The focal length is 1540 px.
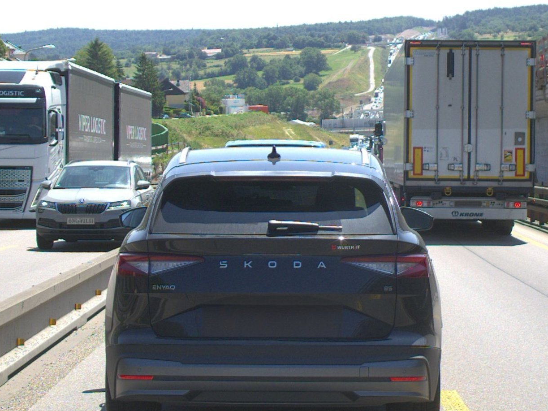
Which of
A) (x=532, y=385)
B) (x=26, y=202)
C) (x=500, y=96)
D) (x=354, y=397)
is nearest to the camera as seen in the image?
(x=354, y=397)

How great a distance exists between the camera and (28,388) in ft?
34.3

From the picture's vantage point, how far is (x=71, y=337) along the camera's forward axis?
43.0 ft

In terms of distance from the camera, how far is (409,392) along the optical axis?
7.42m

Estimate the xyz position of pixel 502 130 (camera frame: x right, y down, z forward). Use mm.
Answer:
(4488, -1454, 30079)

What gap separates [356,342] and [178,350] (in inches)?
34.3

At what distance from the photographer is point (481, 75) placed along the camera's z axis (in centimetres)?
3007

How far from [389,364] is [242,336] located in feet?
2.37

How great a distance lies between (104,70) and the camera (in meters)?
41.4

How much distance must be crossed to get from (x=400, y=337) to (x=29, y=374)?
4.44 metres

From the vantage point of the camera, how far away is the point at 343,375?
739 cm

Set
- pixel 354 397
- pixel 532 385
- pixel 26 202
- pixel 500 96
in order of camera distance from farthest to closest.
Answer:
pixel 26 202
pixel 500 96
pixel 532 385
pixel 354 397

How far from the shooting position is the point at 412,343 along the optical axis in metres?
7.49

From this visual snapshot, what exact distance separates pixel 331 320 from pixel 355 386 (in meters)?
0.34

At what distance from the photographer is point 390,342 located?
7.48m

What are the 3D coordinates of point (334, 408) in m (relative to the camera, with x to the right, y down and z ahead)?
(0.30, 0.98, 7.50)

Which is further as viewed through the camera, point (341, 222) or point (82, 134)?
point (82, 134)

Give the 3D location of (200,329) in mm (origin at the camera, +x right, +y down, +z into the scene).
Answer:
(-361, 598, 7490)

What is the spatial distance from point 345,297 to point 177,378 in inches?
35.5

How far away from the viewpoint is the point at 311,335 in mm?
7502

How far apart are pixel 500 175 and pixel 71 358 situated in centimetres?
1912

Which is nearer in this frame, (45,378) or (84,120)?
(45,378)

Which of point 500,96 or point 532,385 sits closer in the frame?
point 532,385
